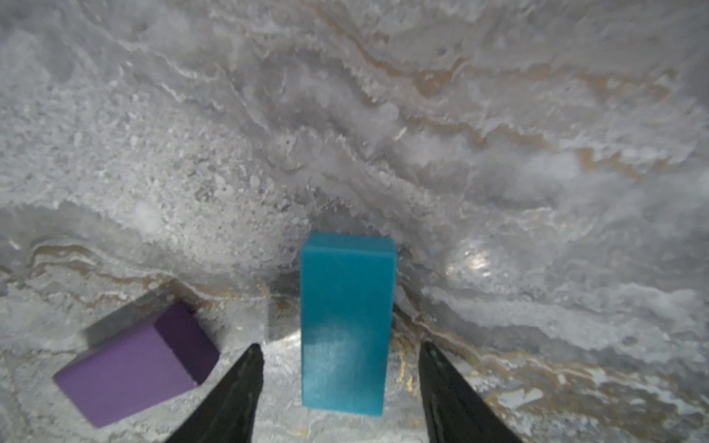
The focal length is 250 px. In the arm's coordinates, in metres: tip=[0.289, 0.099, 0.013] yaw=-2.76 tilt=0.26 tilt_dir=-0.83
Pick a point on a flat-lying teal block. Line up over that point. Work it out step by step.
Flat-lying teal block: pixel (345, 326)
Spot straight below the gripper: (346, 358)
Error right in the image ≈ 0.000 m
Error up in the image ≈ 0.019 m
Image right, in the arm's axes = (cos(yaw), sin(yaw)) = (cos(-2.76), sin(-2.76)) = (-0.928, -0.372)
Image up, in the arm's axes = (-sin(yaw), cos(yaw)) = (0.372, -0.928)
Move = error right · image right + error up · image up = 0.000 · (-0.928, -0.372) + 0.019 · (0.372, -0.928) = (0.007, -0.018) m
New position = tip + move = (0.289, 0.099) + (0.007, -0.018) = (0.296, 0.081) m
Distance to move = √(0.007² + (-0.018)²) = 0.019 m
Lined up to begin with (within 0.02 m)? 0.019 < 0.02, so yes
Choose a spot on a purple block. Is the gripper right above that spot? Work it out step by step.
Purple block: pixel (134, 364)
Spot straight below the gripper: (346, 358)
Error right in the image ≈ -0.082 m
Error up in the image ≈ -0.004 m
Image right, in the arm's axes = (cos(yaw), sin(yaw)) = (cos(-2.76), sin(-2.76)) = (-0.928, -0.372)
Image up, in the arm's axes = (-sin(yaw), cos(yaw)) = (0.372, -0.928)
Move = error right · image right + error up · image up = -0.082 · (-0.928, -0.372) + (-0.004) · (0.372, -0.928) = (0.075, 0.034) m
New position = tip + move = (0.289, 0.099) + (0.075, 0.034) = (0.364, 0.133) m
Distance to move = √(0.075² + 0.034²) = 0.082 m
Lined up (within 0.02 m)? 0.082 ≥ 0.02, so no
